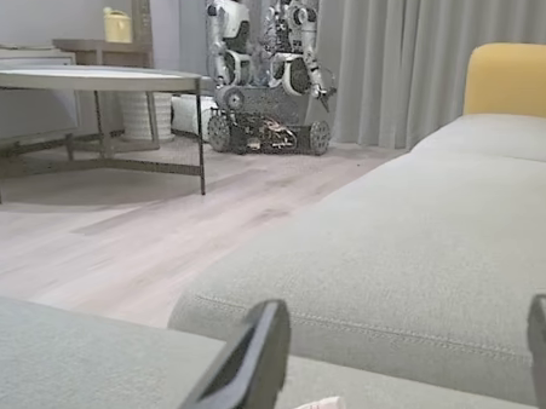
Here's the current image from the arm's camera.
Q1. What distance is pixel 286,170 from the camera at? Round it.
A1. roughly 10 feet

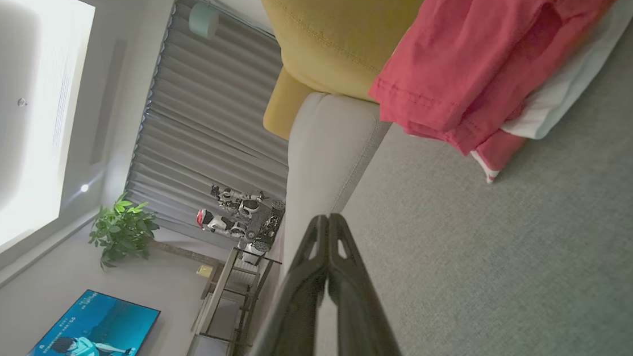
Q2. What distance is pixel 48,271 from the camera at? Round it.
A2. roughly 9 feet

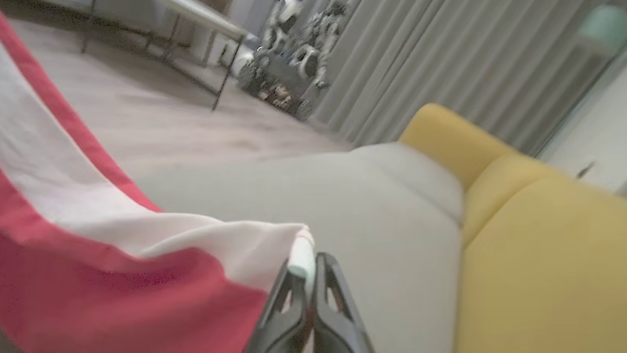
Q3. What distance is pixel 139,99 from the camera at? Round it.
A3. roughly 6 feet

